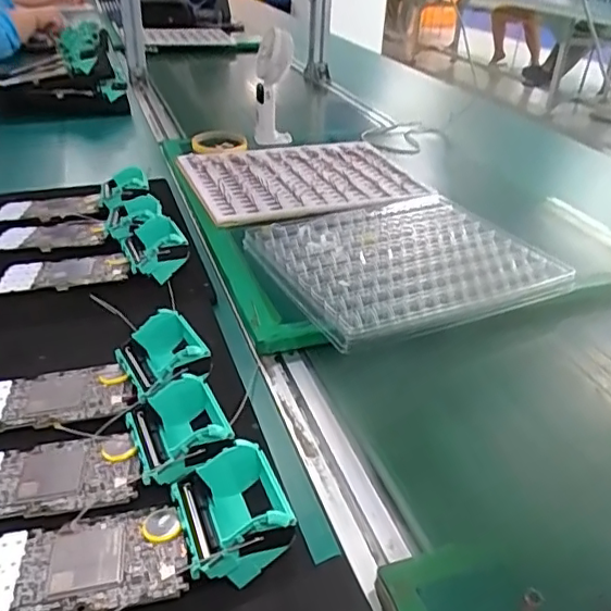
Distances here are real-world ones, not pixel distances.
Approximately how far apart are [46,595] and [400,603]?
0.198 metres

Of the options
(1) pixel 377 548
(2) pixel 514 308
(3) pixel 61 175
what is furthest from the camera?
(3) pixel 61 175

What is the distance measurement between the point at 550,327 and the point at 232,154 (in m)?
0.642

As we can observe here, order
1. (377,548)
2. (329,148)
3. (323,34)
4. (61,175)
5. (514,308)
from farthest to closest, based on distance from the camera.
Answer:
(323,34), (61,175), (329,148), (514,308), (377,548)

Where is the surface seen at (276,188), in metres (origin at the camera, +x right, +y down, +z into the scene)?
(-0.041, -0.168, 0.872)

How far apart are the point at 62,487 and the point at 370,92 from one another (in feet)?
6.268

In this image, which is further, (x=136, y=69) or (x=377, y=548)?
(x=136, y=69)

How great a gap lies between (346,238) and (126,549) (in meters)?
0.444

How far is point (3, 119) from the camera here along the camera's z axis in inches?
55.35

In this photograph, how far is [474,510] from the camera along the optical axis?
21.74 inches

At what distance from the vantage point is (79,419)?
1.506 ft

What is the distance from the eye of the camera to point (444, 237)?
0.720 m

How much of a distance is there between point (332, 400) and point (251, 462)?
5.91 inches

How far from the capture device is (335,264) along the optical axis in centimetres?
65.7

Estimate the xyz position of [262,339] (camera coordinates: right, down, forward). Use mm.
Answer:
(-39, 31, 554)

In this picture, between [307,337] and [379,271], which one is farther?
[379,271]

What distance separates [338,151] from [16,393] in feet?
2.272

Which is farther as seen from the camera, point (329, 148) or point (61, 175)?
point (61, 175)

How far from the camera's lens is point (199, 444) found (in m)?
0.390

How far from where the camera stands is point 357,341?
1.772ft

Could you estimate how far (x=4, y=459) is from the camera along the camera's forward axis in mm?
428

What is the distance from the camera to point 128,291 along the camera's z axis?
652mm

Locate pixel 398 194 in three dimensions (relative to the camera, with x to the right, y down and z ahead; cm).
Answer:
(13.2, -15.9, 86.2)
